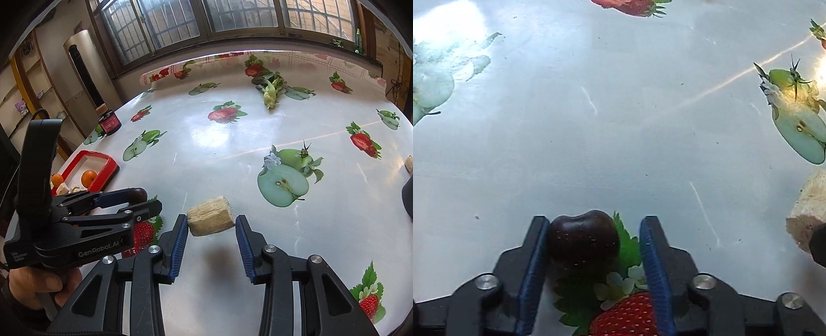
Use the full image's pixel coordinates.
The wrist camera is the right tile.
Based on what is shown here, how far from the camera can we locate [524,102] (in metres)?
0.160

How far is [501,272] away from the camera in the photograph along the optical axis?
0.263 ft

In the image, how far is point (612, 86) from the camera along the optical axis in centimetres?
17.6

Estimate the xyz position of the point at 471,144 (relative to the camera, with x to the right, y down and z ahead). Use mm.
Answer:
(-76, -11, 142)

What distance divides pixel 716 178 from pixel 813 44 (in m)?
0.240

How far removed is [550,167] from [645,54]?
0.106 metres

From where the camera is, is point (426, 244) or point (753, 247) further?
point (753, 247)

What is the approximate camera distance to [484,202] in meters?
0.130

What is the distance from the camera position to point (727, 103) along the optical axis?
0.612 ft

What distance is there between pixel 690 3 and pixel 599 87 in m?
0.149

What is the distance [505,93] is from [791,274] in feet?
0.622

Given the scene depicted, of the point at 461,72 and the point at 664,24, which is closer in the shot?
the point at 461,72

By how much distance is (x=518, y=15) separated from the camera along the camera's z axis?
0.199 m

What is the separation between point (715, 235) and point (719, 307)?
75mm

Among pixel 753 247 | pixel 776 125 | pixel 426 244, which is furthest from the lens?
pixel 776 125

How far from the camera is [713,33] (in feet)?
0.741

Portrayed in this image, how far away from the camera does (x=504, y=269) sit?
82mm

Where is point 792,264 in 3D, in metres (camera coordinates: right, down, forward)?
(0.096, 0.054, 0.140)

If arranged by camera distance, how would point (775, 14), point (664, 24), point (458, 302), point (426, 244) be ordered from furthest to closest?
point (775, 14) > point (664, 24) > point (426, 244) > point (458, 302)

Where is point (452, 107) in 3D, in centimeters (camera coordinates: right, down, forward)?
(-9.5, -3.3, 15.1)

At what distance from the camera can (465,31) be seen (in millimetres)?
182

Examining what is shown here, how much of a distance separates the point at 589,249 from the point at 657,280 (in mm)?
33

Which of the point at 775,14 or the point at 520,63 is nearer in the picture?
the point at 520,63
